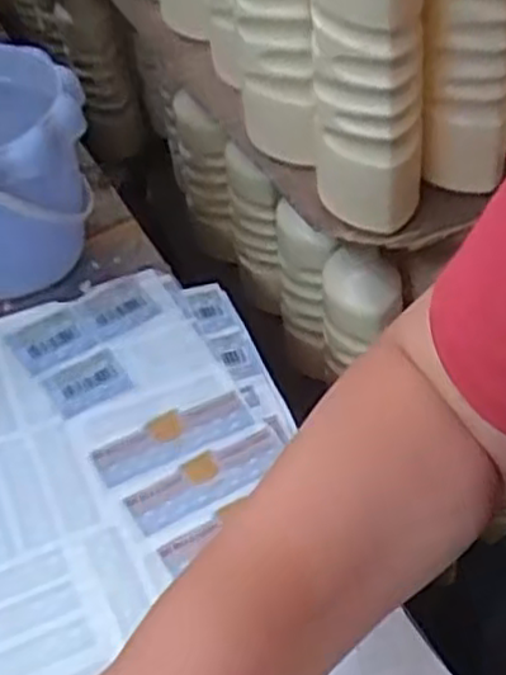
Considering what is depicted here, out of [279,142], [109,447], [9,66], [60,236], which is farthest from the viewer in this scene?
[279,142]

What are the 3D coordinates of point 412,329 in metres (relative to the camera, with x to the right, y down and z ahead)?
(0.068, -0.003, 0.355)

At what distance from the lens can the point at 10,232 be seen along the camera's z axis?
0.572 meters

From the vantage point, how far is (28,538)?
47.3cm

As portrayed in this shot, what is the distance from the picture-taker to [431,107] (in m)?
0.620

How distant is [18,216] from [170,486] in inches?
7.51

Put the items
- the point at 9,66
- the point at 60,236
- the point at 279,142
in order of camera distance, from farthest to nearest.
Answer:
the point at 279,142 → the point at 9,66 → the point at 60,236

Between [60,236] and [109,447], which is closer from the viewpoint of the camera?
[109,447]

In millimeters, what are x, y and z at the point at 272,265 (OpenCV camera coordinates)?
(25, -76, 997)

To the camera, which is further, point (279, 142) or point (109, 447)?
point (279, 142)

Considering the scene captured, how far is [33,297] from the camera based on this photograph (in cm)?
62.4

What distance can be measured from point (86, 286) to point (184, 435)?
0.547 feet

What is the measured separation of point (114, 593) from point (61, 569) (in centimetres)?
3.4

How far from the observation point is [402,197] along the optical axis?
625 millimetres

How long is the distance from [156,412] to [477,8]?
0.329m

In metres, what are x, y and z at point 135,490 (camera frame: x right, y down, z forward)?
(-0.067, 0.089, 0.487)

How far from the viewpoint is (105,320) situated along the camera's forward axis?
0.607 meters

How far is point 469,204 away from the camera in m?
0.647

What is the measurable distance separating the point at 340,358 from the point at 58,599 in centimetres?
40.4

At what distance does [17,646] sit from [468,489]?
0.807ft

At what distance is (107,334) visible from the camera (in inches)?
23.31

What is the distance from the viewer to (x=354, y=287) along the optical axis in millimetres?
746
